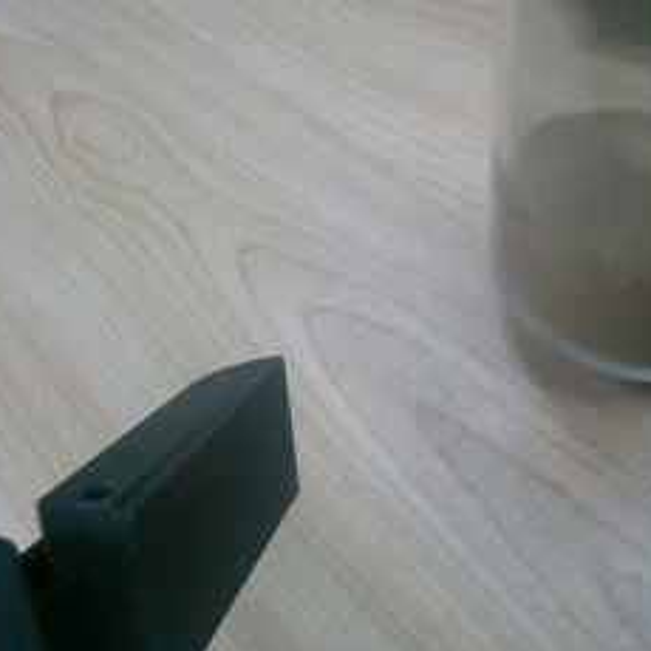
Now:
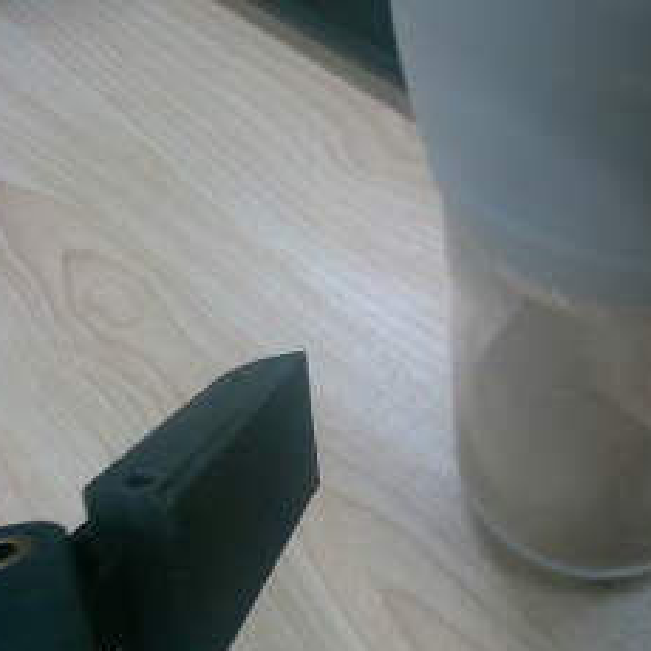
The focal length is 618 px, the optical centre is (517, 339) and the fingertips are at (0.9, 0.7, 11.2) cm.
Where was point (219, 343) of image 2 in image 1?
[223, 177]
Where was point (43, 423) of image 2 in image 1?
[36, 257]
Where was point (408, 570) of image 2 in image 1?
[441, 390]
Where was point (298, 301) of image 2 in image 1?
[308, 135]
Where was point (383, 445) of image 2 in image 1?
[408, 269]
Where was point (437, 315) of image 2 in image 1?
[462, 144]
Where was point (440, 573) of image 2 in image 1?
[476, 392]
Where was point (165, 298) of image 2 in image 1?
[163, 136]
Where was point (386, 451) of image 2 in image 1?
[411, 274]
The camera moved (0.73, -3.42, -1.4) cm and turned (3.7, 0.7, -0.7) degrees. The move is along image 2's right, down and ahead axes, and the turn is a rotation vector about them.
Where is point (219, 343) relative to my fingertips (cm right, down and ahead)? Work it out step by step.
Same point in image 1: (223, 177)
Lens distortion: small
Without the rotation = (223, 177) rotated by (-3.7, -0.7, 0.7) degrees = (220, 215)
Parallax in y = 215 - 343 = -128 px
Pixels from centre = 215 - 339 = -124 px
Depth = (focal length * move down - pixels from centre * move ahead) / parallax = (618 * (-3.42) - (-124) * (-1.4)) / (-128) = (-2113.56 - 173.6) / (-128) = -2287.16 / (-128) = 17.9 cm
Right of the camera = (x - centre x) * depth / focal length = (219 - 517) * 17.9 / 618 = -8.6 cm
Down from the camera = (y - centre y) * depth / focal length = (343 - 339) * 17.9 / 618 = 0.1 cm
From the fingertips = (right, down, depth) - fingertips = (-8.6, 0.1, 17.9) - (0.9, 0.7, 11.2) = (-9.5, -0.6, 6.7) cm
Between the fingers? no
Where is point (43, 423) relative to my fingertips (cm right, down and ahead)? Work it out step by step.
Same point in image 1: (36, 257)
Lens distortion: small
Without the rotation = (36, 257) rotated by (-3.7, -0.7, 0.7) degrees = (28, 291)
Parallax in y = 291 - 423 = -132 px
Pixels from centre = 291 - 339 = -48 px
Depth = (focal length * move down - pixels from centre * move ahead) / parallax = (618 * (-3.42) - (-48) * (-1.4)) / (-132) = (-2113.56 - 67.2) / (-132) = -2180.76 / (-132) = 16.5 cm
Right of the camera: about -12.8 cm
Down from the camera: about 2.3 cm
From the fingertips = (right, down, depth) - fingertips = (-12.8, 2.3, 16.5) - (0.9, 0.7, 11.2) = (-13.7, 1.6, 5.3) cm
Between the fingers? no
